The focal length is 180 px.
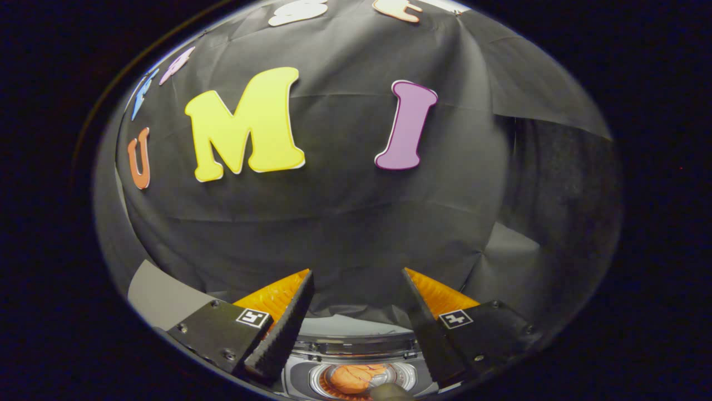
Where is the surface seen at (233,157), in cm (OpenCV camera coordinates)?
(-31.4, -12.7, 34.6)

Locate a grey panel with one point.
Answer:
[161,298]

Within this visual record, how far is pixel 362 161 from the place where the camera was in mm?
413

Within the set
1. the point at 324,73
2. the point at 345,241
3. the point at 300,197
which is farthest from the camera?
the point at 345,241

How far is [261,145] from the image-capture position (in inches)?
13.64

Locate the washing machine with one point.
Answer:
[356, 350]

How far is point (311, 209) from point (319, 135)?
216 millimetres

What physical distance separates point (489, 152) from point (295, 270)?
2.580ft

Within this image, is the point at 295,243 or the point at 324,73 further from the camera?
the point at 295,243

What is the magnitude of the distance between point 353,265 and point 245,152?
1.711 feet

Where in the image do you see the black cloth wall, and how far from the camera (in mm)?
[334, 223], 490 mm

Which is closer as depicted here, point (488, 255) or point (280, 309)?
point (280, 309)

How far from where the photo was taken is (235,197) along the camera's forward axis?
15.94 inches

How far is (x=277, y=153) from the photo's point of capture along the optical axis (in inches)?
14.29

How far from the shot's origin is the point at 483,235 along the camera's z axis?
0.500 metres

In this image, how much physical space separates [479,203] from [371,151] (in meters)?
0.375

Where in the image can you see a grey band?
(350,326)

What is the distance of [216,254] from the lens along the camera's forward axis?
490 mm

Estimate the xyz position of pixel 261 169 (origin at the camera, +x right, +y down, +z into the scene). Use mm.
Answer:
(-240, -89, 376)

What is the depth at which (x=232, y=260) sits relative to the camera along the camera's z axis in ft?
1.692

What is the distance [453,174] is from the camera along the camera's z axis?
0.443 meters
